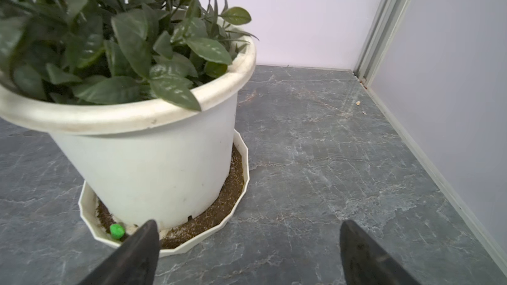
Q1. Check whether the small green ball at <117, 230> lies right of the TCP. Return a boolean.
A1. False

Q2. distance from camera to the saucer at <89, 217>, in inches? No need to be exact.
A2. 7

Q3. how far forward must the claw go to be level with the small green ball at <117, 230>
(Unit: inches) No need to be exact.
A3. 2

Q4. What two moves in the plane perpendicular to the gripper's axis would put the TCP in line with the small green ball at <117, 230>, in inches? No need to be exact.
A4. left: 5; down: 3

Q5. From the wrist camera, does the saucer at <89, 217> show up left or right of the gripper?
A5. left

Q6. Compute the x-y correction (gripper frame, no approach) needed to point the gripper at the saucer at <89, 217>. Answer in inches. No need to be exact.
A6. left: 5; down: 3

